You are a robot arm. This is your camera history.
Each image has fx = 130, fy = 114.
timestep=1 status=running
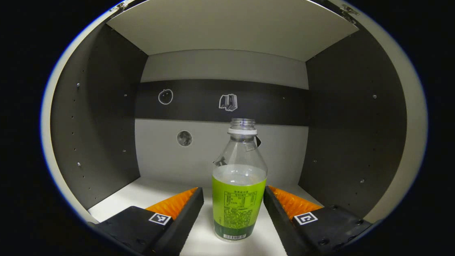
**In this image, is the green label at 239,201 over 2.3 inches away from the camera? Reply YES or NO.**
YES

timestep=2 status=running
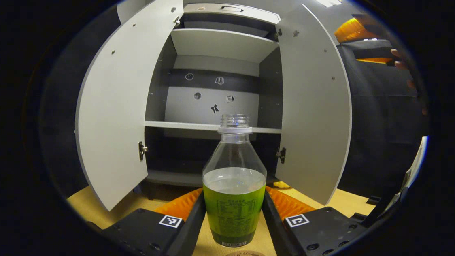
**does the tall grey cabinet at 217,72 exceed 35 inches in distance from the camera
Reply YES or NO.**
NO

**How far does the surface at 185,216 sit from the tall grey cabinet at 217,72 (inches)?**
27.8 inches

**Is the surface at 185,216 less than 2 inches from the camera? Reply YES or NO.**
NO

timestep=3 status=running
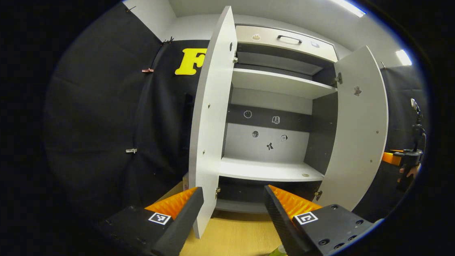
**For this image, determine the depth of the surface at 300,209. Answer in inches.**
2.9 inches

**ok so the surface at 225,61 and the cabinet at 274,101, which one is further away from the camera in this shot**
the cabinet at 274,101

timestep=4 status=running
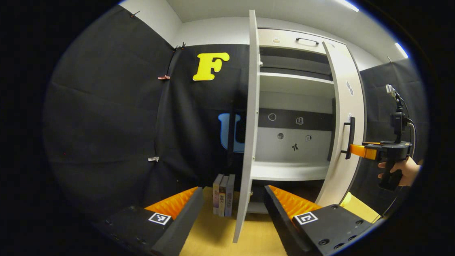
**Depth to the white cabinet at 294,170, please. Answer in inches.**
19.8 inches

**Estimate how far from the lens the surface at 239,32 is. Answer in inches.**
36.0 inches

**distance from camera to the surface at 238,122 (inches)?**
33.9 inches

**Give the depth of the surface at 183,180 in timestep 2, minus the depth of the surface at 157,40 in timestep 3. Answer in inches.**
-15.0 inches

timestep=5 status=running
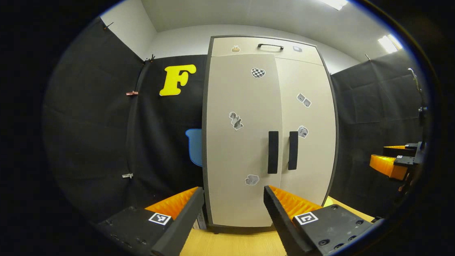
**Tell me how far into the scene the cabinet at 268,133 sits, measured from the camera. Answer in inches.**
13.8 inches

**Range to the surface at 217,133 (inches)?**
15.7 inches

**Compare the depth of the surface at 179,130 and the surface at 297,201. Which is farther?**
the surface at 179,130

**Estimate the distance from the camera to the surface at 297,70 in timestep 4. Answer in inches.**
25.0 inches

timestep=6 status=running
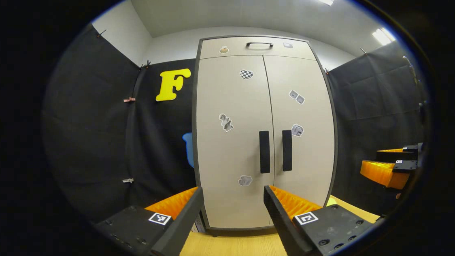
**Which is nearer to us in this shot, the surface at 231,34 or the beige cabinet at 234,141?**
the beige cabinet at 234,141

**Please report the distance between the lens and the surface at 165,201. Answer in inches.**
3.7 inches

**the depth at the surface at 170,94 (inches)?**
35.6 inches

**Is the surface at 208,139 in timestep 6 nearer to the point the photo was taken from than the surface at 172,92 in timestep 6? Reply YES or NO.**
YES

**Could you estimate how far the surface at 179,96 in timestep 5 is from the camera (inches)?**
35.4 inches

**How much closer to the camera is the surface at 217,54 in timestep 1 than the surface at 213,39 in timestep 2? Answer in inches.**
6.5 inches

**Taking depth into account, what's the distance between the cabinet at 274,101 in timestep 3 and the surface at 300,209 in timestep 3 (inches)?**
27.6 inches

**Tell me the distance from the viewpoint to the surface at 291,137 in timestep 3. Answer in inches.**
27.1 inches

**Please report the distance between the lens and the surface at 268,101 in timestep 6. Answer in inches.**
14.8 inches

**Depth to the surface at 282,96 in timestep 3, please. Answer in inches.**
27.1 inches

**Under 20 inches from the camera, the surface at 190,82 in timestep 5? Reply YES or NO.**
NO

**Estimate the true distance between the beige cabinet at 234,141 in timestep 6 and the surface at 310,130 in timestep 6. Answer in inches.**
10.2 inches

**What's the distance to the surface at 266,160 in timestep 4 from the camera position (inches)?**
26.7 inches

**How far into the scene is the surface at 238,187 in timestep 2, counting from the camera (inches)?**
3.8 inches

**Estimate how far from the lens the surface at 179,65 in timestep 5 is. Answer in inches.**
36.7 inches

